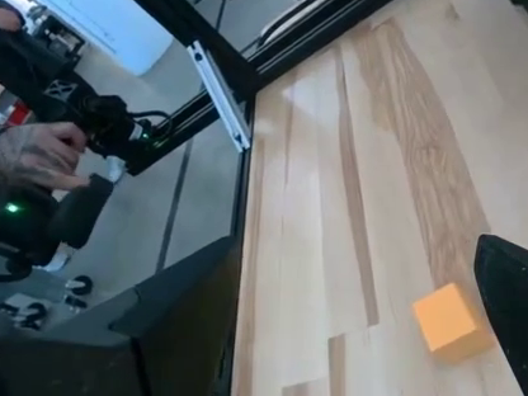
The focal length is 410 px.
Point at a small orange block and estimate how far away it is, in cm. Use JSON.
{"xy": [456, 331], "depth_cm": 21.9}
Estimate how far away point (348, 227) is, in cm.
34.8
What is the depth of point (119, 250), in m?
2.35
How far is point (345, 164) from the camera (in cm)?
39.1
